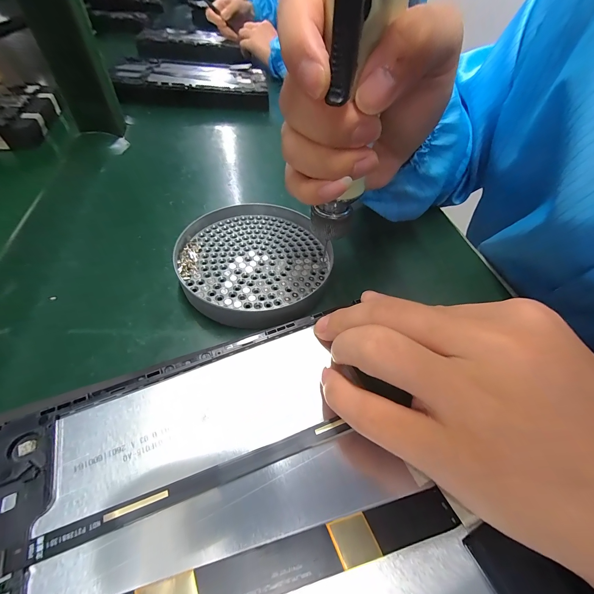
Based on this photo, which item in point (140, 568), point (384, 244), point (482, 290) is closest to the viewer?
point (140, 568)

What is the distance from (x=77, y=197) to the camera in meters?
0.25

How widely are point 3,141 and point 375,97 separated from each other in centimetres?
40.9

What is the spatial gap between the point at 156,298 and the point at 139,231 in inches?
3.14

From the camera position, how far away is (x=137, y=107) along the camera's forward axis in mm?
383

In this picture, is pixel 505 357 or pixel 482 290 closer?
pixel 505 357

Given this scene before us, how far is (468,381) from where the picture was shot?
0.302 ft

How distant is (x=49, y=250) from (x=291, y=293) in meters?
0.18

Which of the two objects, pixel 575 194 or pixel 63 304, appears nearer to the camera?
pixel 575 194

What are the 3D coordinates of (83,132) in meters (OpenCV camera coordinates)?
(-0.250, -0.193, 0.316)

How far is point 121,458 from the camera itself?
10.7 centimetres

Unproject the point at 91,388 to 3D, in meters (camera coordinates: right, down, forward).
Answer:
(-0.095, 0.042, 0.124)

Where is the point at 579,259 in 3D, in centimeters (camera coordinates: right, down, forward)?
(16.6, -2.2, 15.9)

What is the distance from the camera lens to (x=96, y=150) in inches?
11.78

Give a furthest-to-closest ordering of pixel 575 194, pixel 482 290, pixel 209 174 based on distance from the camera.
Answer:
pixel 209 174
pixel 482 290
pixel 575 194

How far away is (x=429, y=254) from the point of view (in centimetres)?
24.2

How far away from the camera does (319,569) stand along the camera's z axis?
0.304 ft

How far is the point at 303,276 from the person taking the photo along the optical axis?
19.8cm

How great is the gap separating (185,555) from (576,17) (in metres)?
0.34

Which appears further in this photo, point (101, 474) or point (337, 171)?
point (337, 171)

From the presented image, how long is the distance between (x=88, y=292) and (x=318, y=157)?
17.6 centimetres

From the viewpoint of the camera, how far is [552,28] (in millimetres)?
173

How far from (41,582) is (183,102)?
503mm
